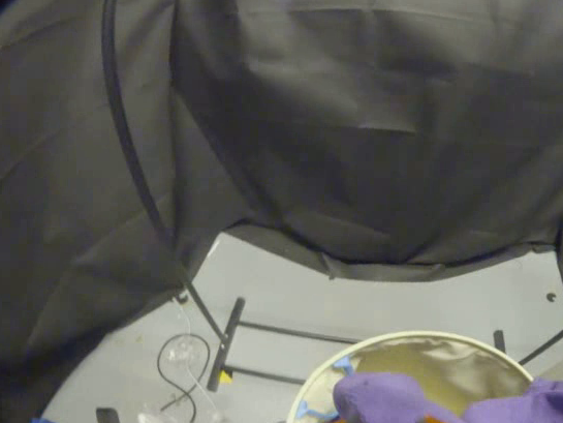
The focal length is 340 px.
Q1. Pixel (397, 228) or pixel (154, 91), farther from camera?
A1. Pixel (397, 228) is deeper.

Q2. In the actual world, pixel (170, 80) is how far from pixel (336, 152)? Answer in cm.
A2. About 55.8 centimeters.

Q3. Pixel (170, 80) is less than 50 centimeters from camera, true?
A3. No.

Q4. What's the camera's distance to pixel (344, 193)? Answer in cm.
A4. The camera is 97.1 centimeters from pixel (344, 193).

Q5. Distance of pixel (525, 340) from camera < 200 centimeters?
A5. Yes.

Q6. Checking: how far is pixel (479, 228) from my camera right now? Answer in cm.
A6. 93.3 centimeters.

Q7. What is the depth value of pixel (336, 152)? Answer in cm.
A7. Roughly 89.6 centimeters.

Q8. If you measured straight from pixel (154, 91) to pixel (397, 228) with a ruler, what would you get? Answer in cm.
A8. The distance is about 86.8 centimeters.

